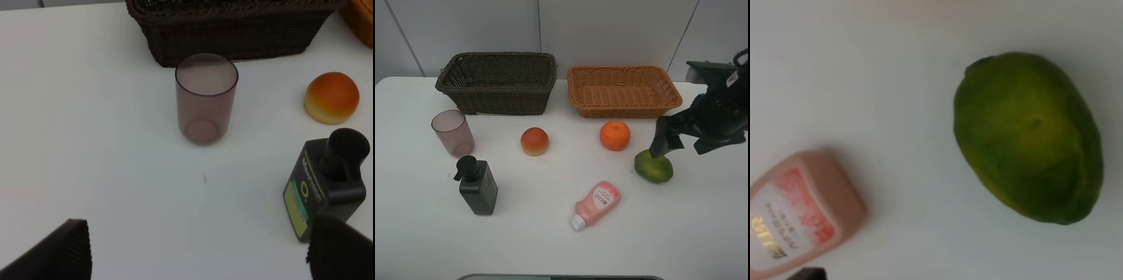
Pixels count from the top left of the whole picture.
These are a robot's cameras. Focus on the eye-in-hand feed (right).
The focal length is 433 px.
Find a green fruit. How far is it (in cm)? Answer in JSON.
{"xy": [1029, 137], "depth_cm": 18.4}
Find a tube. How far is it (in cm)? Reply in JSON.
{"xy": [798, 216], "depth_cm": 23.2}
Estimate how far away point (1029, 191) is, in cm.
19.1
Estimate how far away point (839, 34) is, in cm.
25.0
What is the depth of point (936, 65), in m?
0.245
